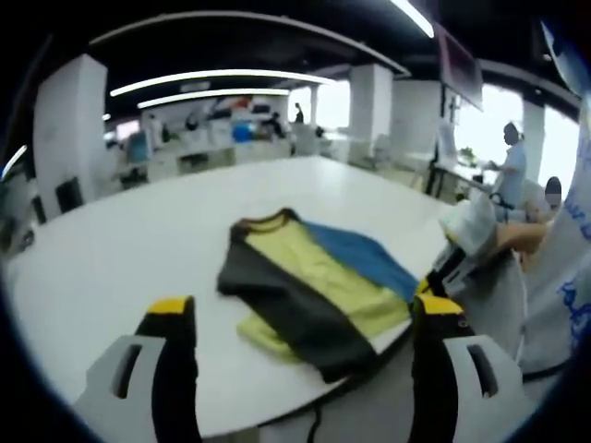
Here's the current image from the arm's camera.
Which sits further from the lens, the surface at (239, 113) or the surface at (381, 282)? surface at (239, 113)
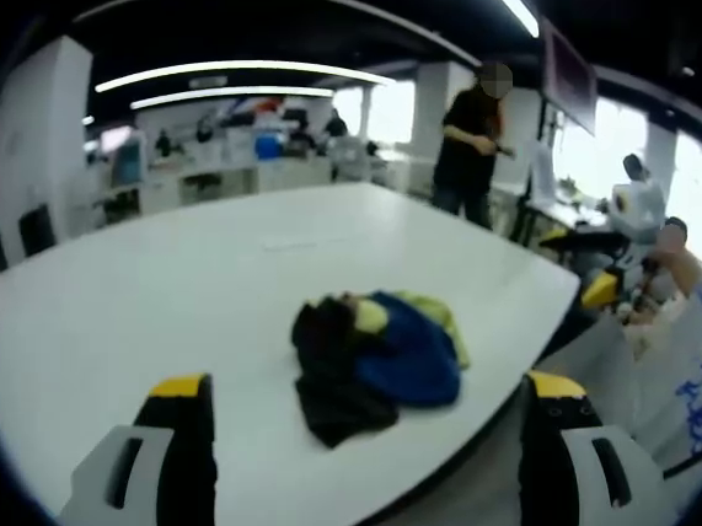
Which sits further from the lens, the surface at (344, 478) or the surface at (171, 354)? surface at (171, 354)
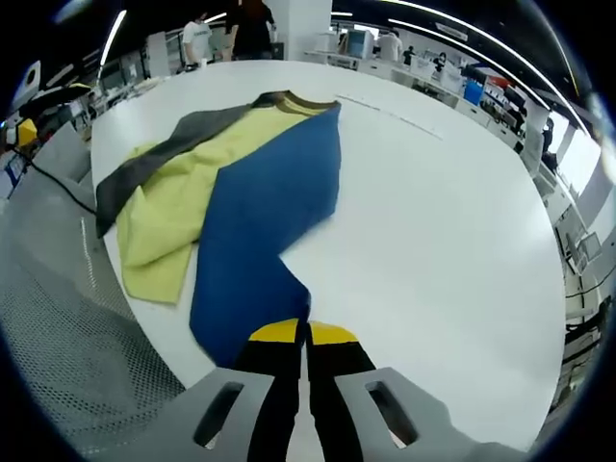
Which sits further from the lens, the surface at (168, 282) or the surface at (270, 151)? surface at (270, 151)
